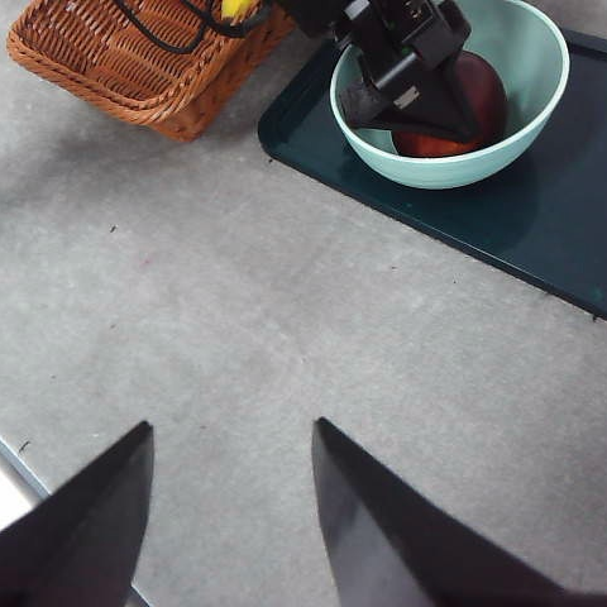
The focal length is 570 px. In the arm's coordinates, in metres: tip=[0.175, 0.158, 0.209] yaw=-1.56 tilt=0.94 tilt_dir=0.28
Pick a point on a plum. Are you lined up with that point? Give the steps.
Plum: at (483, 94)
Where the gripper would land if it went straight down: (358, 545)
Offset right in the image: about 0.094 m
Offset up in the image: about 0.208 m
Image right, in the arm's axes = (cos(yaw), sin(yaw)) = (cos(-1.56), sin(-1.56)) = (0.011, -1.000)
Image up, in the arm's axes = (-sin(yaw), cos(yaw)) = (1.000, 0.011)
Move = offset right * image right + offset up * image up = 0.094 * (0.011, -1.000) + 0.208 * (1.000, 0.011) = (0.209, -0.092) m
New position = tip + move = (0.175, 0.158) + (0.209, -0.092) = (0.384, 0.066) m
Distance to move = sqrt(0.209^2 + (-0.092)^2) = 0.228 m
Lined up (within 0.02 m)? 0.228 >= 0.02, so no
